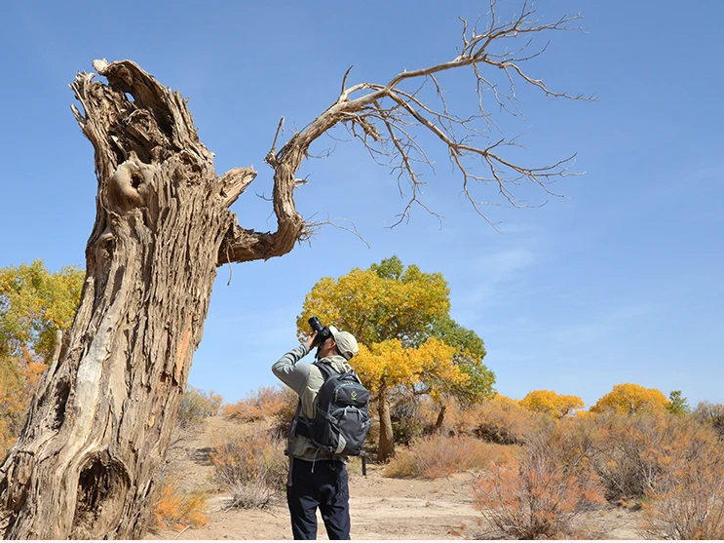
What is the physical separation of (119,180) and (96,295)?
3.34 feet

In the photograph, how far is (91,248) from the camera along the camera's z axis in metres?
5.22

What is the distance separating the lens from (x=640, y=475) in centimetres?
978

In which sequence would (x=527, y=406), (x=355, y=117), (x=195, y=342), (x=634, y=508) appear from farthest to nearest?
(x=527, y=406)
(x=634, y=508)
(x=355, y=117)
(x=195, y=342)

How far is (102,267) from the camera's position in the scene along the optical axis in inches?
196

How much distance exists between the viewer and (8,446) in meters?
9.44

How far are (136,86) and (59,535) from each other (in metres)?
4.05

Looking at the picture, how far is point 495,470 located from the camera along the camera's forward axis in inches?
349

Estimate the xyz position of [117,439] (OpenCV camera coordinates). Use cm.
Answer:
(-181, 124, 427)

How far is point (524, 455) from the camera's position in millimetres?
9251

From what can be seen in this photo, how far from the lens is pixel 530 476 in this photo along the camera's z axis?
7.27 m

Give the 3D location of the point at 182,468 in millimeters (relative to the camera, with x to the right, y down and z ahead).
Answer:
(-3426, 3764, 10988)

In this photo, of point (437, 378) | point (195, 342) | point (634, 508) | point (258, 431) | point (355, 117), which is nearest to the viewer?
point (195, 342)

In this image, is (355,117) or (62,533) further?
(355,117)

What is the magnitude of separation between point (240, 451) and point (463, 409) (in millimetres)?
11847

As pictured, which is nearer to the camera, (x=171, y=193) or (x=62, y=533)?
(x=62, y=533)

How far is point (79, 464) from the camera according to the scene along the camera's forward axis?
410 centimetres

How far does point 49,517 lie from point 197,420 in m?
15.4

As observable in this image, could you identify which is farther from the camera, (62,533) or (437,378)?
(437,378)

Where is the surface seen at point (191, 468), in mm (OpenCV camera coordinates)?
(-4432, 5120, 14941)

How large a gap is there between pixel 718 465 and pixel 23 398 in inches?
448

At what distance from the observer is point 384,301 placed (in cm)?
1721

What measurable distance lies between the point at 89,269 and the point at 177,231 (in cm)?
90
